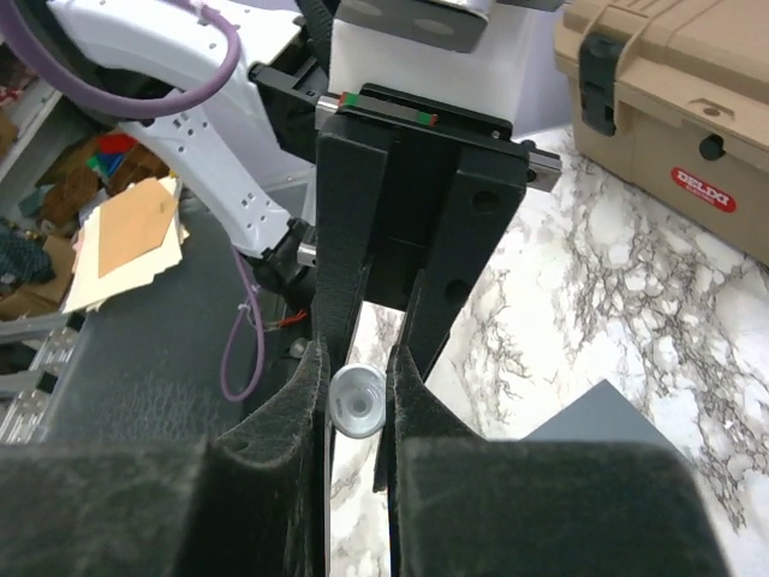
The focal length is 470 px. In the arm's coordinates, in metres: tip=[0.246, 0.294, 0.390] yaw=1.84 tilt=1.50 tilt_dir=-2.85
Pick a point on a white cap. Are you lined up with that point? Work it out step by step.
White cap: at (356, 390)
Spot straight below the gripper: (505, 536)
Offset right in the image ≈ -0.001 m
Offset up in the image ≈ -0.015 m (as if seen from straight overhead; perspective puts the point's pixel above the landing spot)
Image right, in the arm's axes = (cos(yaw), sin(yaw)) = (cos(1.84), sin(1.84)) = (-0.266, 0.964)
Image up, in the arm's axes = (-sin(yaw), cos(yaw)) = (-0.964, -0.266)
Move = offset right × image right + offset up × image up = -0.001 × (-0.266, 0.964) + (-0.015) × (-0.964, -0.266) = (0.015, 0.003) m
Target = tip + move = (0.246, 0.294) + (0.015, 0.003) = (0.261, 0.297) m
Length of the move = √(0.015² + 0.003²) = 0.015 m
Lined up (within 0.02 m)? 0.015 < 0.02, so yes
